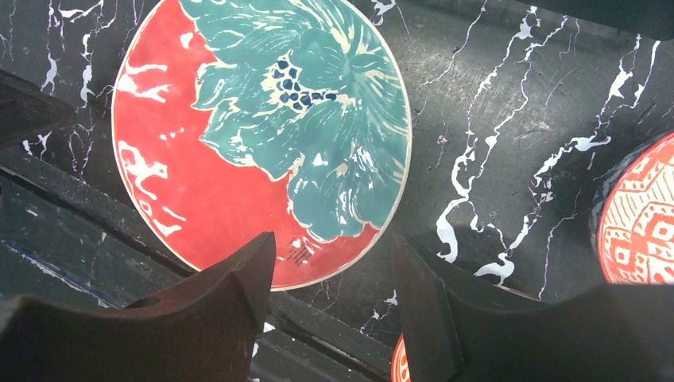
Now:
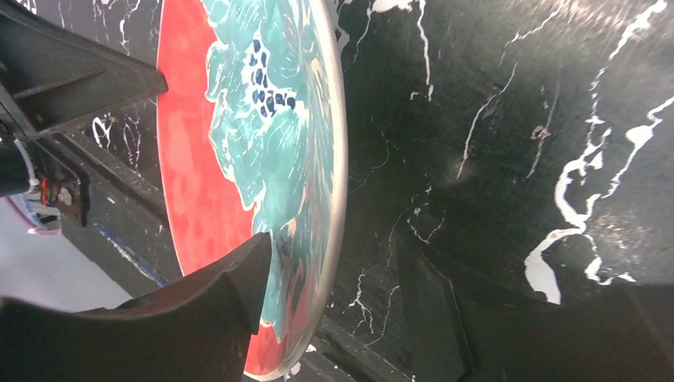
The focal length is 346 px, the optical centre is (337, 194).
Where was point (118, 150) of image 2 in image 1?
[58, 158]
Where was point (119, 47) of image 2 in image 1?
[78, 57]
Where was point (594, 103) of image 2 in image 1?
[469, 123]
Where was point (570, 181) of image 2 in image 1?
[459, 168]
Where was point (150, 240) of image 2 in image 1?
[86, 251]
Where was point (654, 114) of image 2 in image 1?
[496, 130]
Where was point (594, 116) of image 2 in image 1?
[469, 130]
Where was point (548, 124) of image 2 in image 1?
[446, 134]
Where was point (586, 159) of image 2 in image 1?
[467, 155]
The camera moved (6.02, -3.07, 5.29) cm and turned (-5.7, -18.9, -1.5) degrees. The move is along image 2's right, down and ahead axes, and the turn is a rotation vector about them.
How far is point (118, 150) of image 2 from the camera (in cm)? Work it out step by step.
Same point in image 1: (58, 158)
Lens distortion: small
Corrected for the turn = (58, 158) rotated by (5.7, 18.9, 1.5) degrees = (210, 127)
Shift in x = 210 - 118 = 92 px
Pixels from centre = 210 - 337 = -127 px
Depth = (focal length × move right - pixels from centre × move ahead) / shift = (346 × 6.02 - (-127) × 5.29) / 92 = (2082.92 - (-671.83)) / 92 = 2754.75 / 92 = 29.9 cm
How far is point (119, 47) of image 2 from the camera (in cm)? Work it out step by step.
Same point in image 1: (78, 57)
Lens distortion: small
Corrected for the turn = (78, 57) rotated by (5.7, 18.9, 1.5) degrees = (222, 37)
Shift in x = 222 - 119 = 103 px
Pixels from centre = 222 - 337 = -115 px
Depth = (focal length × move right - pixels from centre × move ahead) / shift = (346 × 6.02 - (-115) × 5.29) / 103 = (2082.92 - (-608.35)) / 103 = 2691.27 / 103 = 26.1 cm
